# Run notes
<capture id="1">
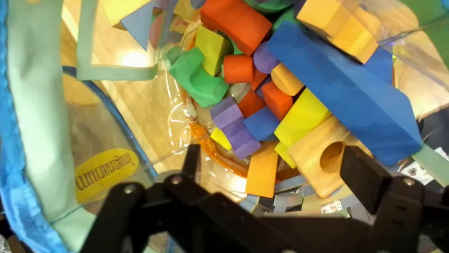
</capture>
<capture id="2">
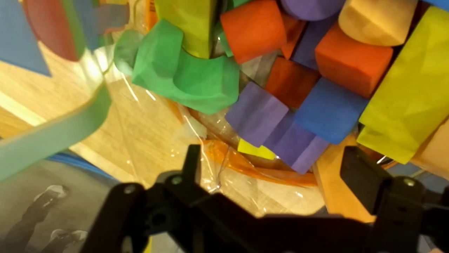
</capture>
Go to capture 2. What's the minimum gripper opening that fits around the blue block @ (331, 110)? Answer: Roughly 0.037 meters.
